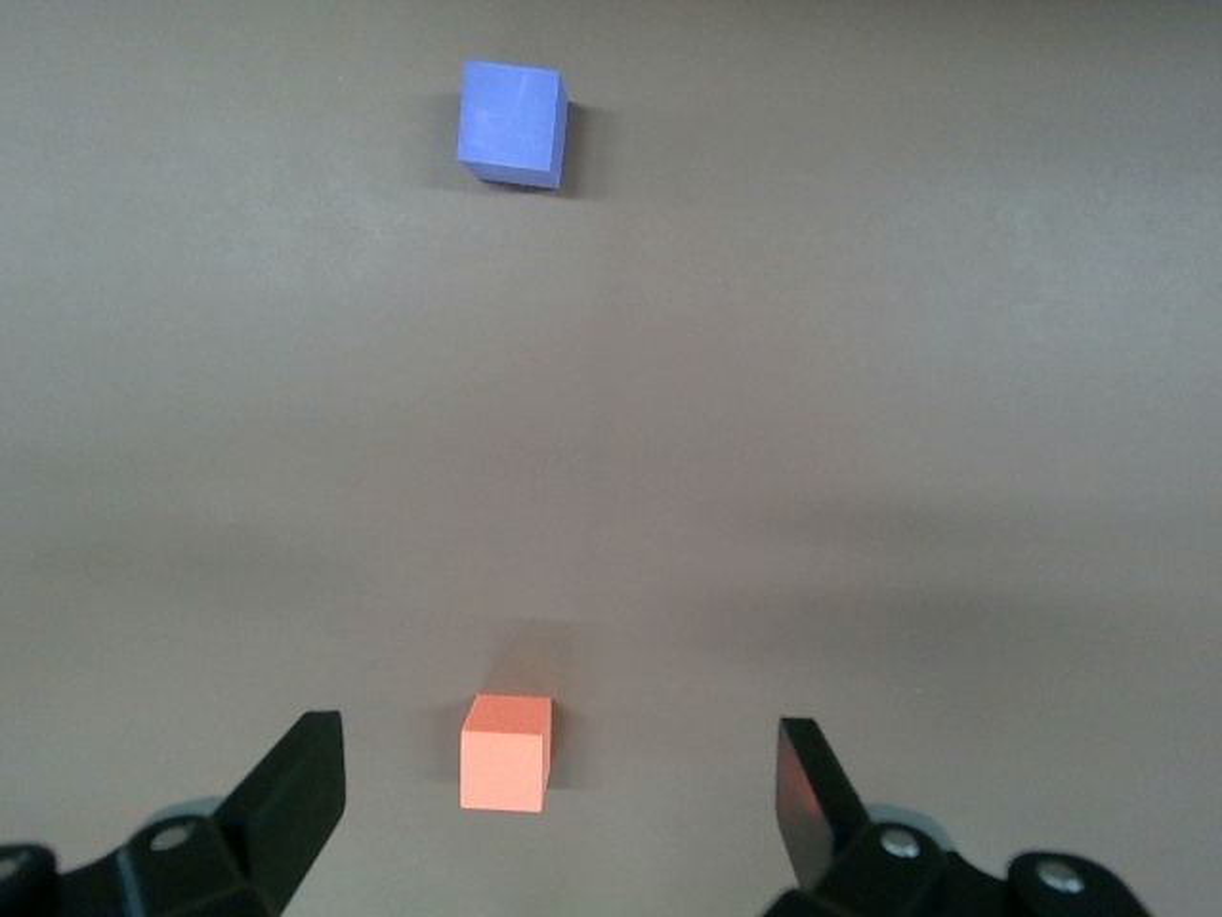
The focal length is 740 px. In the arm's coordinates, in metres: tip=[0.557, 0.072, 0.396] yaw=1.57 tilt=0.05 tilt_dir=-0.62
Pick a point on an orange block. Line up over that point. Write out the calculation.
Orange block: at (505, 751)
Where the gripper would land: (610, 461)
Error right in the picture ~ -0.078 m
Error up in the picture ~ -0.202 m
Picture right, in the arm's axes = (cos(yaw), sin(yaw)) = (cos(1.57), sin(1.57)) = (0.001, 1.000)
Picture up, in the arm's axes = (-sin(yaw), cos(yaw)) = (-1.000, 0.001)
Move = error right * picture right + error up * picture up = -0.078 * (0.001, 1.000) + (-0.202) * (-1.000, 0.001) = (0.202, -0.078) m
New position = tip + move = (0.557, 0.072) + (0.202, -0.078) = (0.759, -0.006) m
Distance to move = sqrt(0.202**2 + (-0.078)**2) = 0.217 m
Lined up already (within 0.02 m)? 0.217 >= 0.02, so no
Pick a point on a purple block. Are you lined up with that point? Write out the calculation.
Purple block: at (514, 125)
Where the gripper would land: (610, 461)
Error right in the picture ~ -0.053 m
Error up in the picture ~ 0.220 m
Picture right, in the arm's axes = (cos(yaw), sin(yaw)) = (cos(1.57), sin(1.57)) = (0.001, 1.000)
Picture up, in the arm's axes = (-sin(yaw), cos(yaw)) = (-1.000, 0.001)
Move = error right * picture right + error up * picture up = -0.053 * (0.001, 1.000) + 0.220 * (-1.000, 0.001) = (-0.220, -0.053) m
New position = tip + move = (0.557, 0.072) + (-0.220, -0.053) = (0.337, 0.019) m
Distance to move = sqrt((-0.220)**2 + (-0.053)**2) = 0.226 m
Lined up (within 0.02 m)? 0.226 >= 0.02, so no
